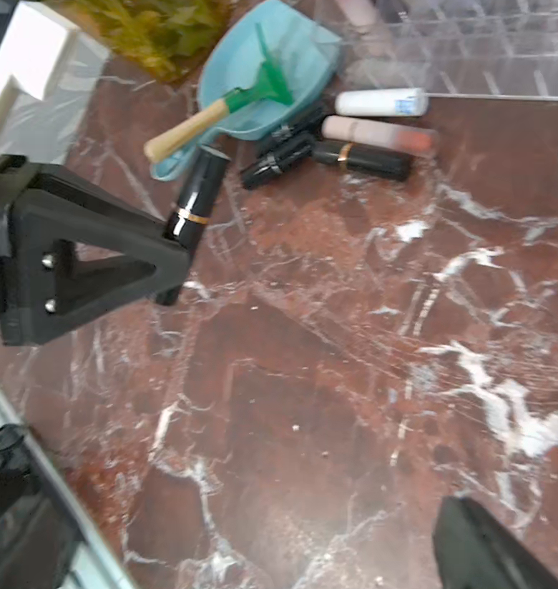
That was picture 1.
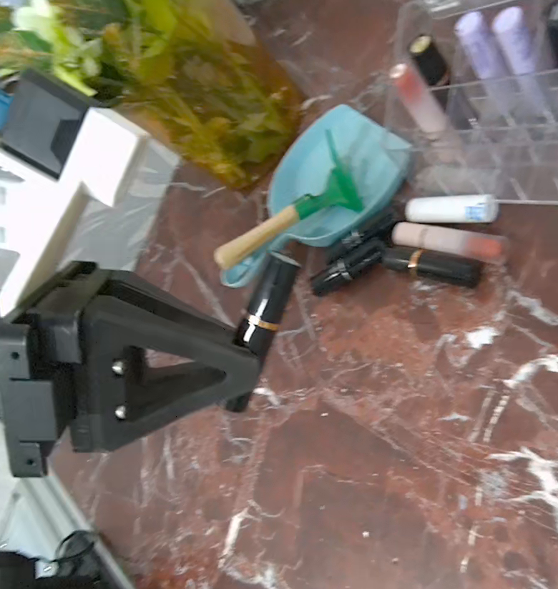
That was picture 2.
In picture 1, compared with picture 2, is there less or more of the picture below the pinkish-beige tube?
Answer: more
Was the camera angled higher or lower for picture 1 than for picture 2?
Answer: lower
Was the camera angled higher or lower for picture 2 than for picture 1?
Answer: higher
